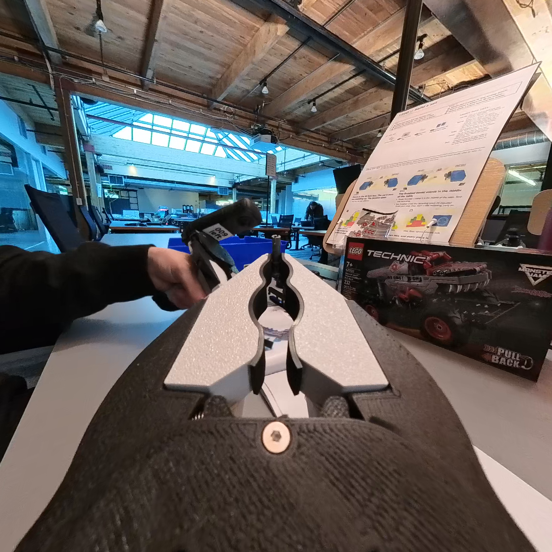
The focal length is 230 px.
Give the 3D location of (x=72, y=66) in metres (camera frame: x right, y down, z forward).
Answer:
(-3.290, -3.393, 3.751)

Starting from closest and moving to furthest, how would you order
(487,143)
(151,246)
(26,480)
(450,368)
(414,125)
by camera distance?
(26,480) → (450,368) → (151,246) → (487,143) → (414,125)

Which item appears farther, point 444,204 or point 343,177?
point 343,177

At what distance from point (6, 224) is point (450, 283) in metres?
6.60

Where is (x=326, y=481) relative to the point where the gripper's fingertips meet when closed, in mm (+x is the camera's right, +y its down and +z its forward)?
(9, 53, -109)

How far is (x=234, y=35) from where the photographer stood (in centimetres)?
330.9

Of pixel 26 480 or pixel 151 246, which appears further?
pixel 151 246

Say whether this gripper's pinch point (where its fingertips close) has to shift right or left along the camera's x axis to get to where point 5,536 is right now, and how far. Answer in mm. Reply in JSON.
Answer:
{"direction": "left", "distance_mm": 140}

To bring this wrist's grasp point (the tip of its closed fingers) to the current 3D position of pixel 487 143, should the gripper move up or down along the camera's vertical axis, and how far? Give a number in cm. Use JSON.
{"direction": "up", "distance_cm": 23.0}

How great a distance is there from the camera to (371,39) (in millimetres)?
3162

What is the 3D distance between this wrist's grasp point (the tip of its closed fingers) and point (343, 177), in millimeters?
2242

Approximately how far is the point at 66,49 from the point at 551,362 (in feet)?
20.17

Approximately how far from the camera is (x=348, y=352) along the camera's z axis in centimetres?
7.2

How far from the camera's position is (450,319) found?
31.1cm

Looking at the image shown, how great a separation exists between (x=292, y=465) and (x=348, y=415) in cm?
1.9

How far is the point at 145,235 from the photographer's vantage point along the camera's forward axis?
1640mm

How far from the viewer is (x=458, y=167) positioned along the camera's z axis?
44.8 centimetres

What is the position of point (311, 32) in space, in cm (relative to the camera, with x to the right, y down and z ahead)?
(40.5, -280.4, 266.5)

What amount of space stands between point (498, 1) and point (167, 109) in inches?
195.16

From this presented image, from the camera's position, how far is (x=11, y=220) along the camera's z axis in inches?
172.41

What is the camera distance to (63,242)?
106.3cm

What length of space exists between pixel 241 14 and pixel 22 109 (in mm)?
5051

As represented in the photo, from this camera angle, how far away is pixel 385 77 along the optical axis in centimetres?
339.2

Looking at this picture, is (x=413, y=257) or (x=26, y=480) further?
(x=413, y=257)

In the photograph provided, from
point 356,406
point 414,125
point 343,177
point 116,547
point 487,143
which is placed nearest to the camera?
point 116,547

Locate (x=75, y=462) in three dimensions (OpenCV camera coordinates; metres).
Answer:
(-0.042, 0.039, 0.049)

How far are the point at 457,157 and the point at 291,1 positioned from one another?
3.39 metres
